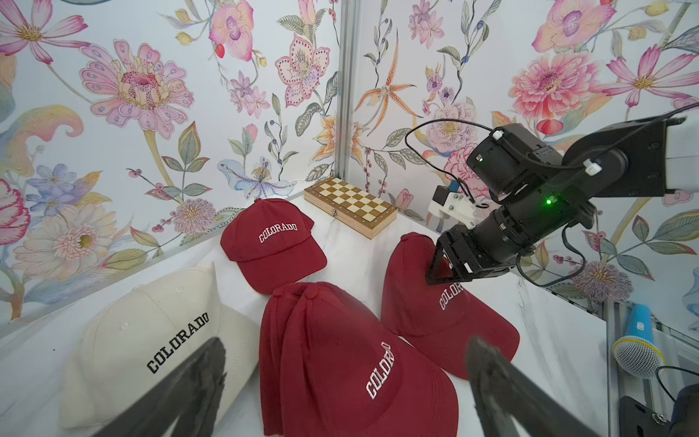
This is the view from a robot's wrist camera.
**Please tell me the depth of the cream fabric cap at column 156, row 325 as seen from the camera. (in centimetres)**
30.5

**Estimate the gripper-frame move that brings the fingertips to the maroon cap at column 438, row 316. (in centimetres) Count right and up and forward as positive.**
(13.6, -20.4, 19.7)

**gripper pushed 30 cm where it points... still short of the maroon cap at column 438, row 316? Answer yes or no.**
No.

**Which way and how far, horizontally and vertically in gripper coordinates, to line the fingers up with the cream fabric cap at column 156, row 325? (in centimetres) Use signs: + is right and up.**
(-23.6, -16.7)

